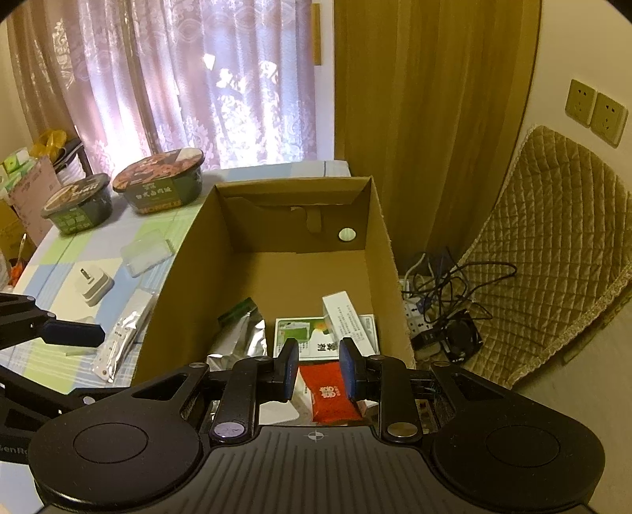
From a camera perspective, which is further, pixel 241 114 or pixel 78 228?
pixel 241 114

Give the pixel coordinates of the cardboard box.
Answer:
(379, 253)

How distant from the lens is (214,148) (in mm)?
1443

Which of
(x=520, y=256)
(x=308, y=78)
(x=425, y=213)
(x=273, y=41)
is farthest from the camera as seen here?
(x=308, y=78)

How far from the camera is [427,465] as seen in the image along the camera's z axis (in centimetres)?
4.8

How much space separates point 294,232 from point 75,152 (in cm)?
158.1

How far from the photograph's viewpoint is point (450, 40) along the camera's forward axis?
42.9 centimetres

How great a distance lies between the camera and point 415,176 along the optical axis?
2.272 feet

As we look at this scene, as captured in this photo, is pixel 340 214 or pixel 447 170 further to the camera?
pixel 447 170

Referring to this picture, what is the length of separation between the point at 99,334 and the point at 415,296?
0.689m

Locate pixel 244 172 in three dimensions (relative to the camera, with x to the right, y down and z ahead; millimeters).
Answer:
(-160, -231, 634)

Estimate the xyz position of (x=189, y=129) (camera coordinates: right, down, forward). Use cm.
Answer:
(-65.4, -75.4, 131.8)

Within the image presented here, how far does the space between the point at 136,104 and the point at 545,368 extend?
1.916 metres

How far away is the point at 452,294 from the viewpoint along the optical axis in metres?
0.725

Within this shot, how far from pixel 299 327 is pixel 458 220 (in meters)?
0.691

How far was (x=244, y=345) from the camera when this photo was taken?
0.291 m

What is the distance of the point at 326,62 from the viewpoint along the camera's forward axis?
62.0cm

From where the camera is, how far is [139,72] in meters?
0.999
